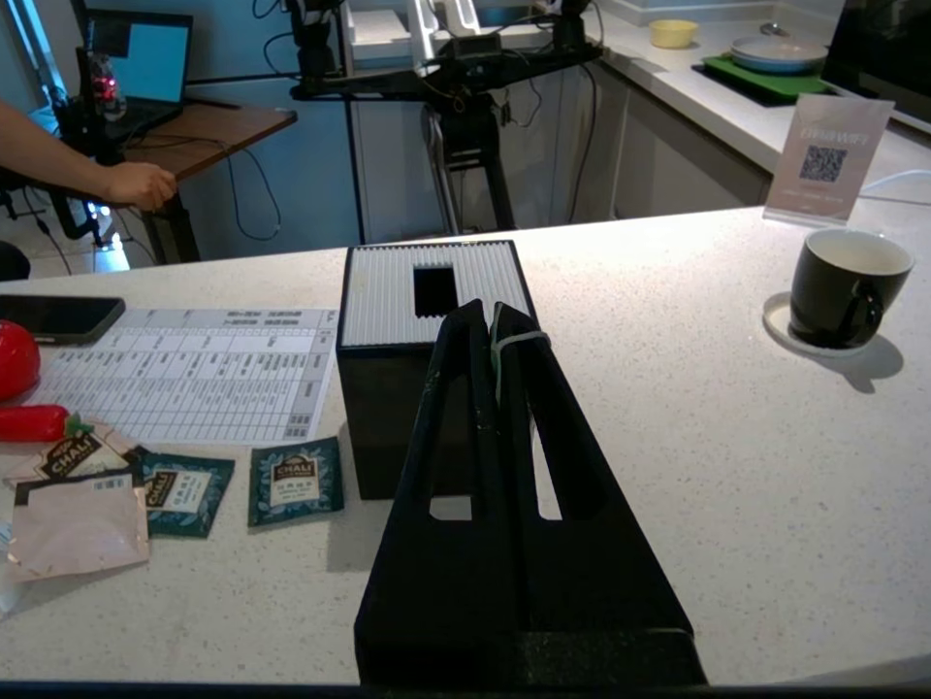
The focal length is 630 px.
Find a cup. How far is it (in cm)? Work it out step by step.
Position in the image: (853, 265)
Edge pixels: (831, 348), (864, 232)
Size in pixels = sqrt((864 - 831)**2 + (348 - 232)**2) = 121 px
Real size ~ 11.9 cm
Distance from the camera = focal length * real size / size in pixels = 630 * 11.9 / 121 = 62.0 cm
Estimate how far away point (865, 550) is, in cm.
44.3
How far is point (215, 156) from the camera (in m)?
1.236
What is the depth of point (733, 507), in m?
0.473
